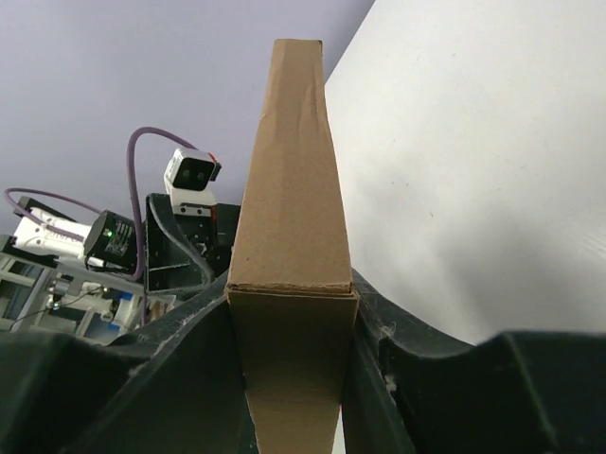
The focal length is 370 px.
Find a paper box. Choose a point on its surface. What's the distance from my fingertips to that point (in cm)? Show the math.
Where the fingertips would meet: pixel (294, 270), depth ≈ 14.9 cm
Paper box: pixel (289, 218), depth ≈ 9.8 cm
Ahead = object depth - fingertip depth = 9.8 - 14.9 = -5.1 cm
Right of the fingertips ≈ -0.1 cm
Down from the fingertips ≈ -2.0 cm
Total distance = √(ahead² + right² + down²) = √((-5.1)² + (-0.1)² + (-2.0)²) = 5.5 cm
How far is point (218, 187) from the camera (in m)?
0.92
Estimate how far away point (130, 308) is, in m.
1.44
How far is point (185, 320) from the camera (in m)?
0.09
